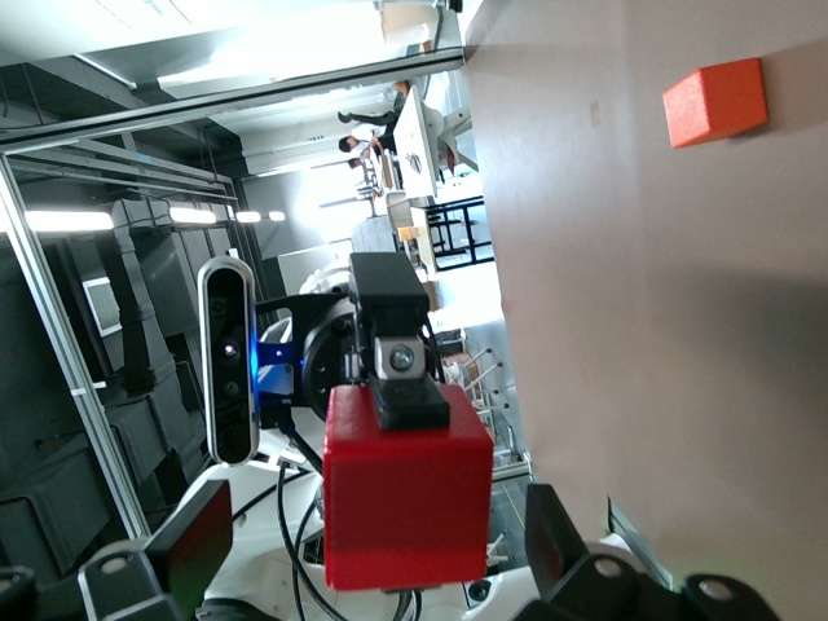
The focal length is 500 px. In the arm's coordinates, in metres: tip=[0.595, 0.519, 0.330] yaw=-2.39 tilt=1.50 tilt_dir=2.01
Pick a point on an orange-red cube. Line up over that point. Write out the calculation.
Orange-red cube: pixel (714, 104)
Going straight down, the gripper lands: right of the picture
Offset right in the picture ~ -0.197 m
Offset up in the picture ~ -0.162 m
Picture right, in the arm's axes = (cos(yaw), sin(yaw)) = (cos(-2.39), sin(-2.39)) = (-0.731, -0.683)
Picture up, in the arm's axes = (-sin(yaw), cos(yaw)) = (0.683, -0.731)
Move = offset right * picture right + offset up * picture up = -0.197 * (-0.731, -0.683) + (-0.162) * (0.683, -0.731) = (0.033, 0.253) m
New position = tip + move = (0.595, 0.519) + (0.033, 0.253) = (0.628, 0.772) m
Distance to move = sqrt(0.033**2 + 0.253**2) = 0.255 m
Lined up before moving (within 0.02 m)? 0.255 >= 0.02, so no
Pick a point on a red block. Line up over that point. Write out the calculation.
Red block: pixel (403, 498)
Going straight down, the gripper lands: right of the picture
Offset right in the picture ~ -0.001 m
Offset up in the picture ~ 0.025 m
Picture right, in the arm's axes = (cos(yaw), sin(yaw)) = (cos(-2.39), sin(-2.39)) = (-0.731, -0.683)
Picture up, in the arm's axes = (-sin(yaw), cos(yaw)) = (0.683, -0.731)
Move = offset right * picture right + offset up * picture up = -0.001 * (-0.731, -0.683) + 0.025 * (0.683, -0.731) = (0.018, -0.018) m
New position = tip + move = (0.595, 0.519) + (0.018, -0.018) = (0.613, 0.501) m
Distance to move = sqrt(0.018**2 + (-0.018)**2) = 0.025 m
Lined up before moving (within 0.02 m)? 0.025 >= 0.02, so no
